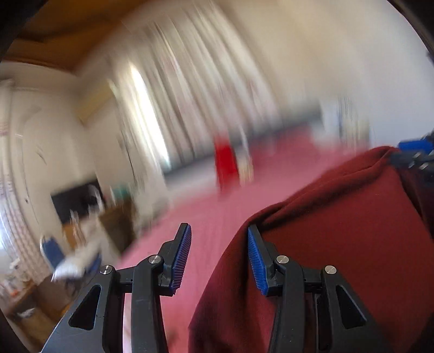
the pink bed @ 217,217 depth:
0.79 m
measured depth of the curtains @ 190,81:
1.55 m
the surface at 202,182 camera distance:
1.76 m
measured depth of the surface at 87,219:
1.30 m
the surface at 186,193/the surface at 268,150 farther from lens:
the surface at 186,193
estimated depth of the surface at 117,71:
1.59 m
3D distance between the curtains @ 190,81 and the pink bed @ 217,217:
1.49 m
Euclidean distance the surface at 268,150 to the surface at 186,193:
0.90 m
